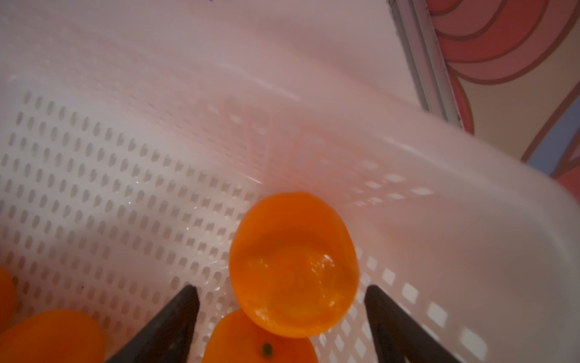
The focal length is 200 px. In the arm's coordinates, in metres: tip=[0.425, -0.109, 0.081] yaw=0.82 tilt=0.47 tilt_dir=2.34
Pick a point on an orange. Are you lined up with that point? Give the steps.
Orange: pixel (294, 265)
Going straight down, the gripper lands at: (281, 289)
Error right in the picture ≈ 0.007 m
Error up in the picture ≈ 0.012 m
Picture right, in the arm's axes = (cos(yaw), sin(yaw)) = (cos(0.82), sin(0.82)) = (0.682, 0.731)
Picture up, in the arm's axes = (-sin(yaw), cos(yaw)) = (-0.731, 0.682)
Move = error right * picture right + error up * picture up = 0.007 * (0.682, 0.731) + 0.012 * (-0.731, 0.682) = (-0.004, 0.013) m
Goal = tip + move = (0.425, -0.109) + (-0.004, 0.013) = (0.421, -0.096) m
Length of the move = sqrt((-0.004)^2 + 0.013^2) = 0.014 m
Lined up (within 0.02 m)? 0.014 < 0.02, so yes
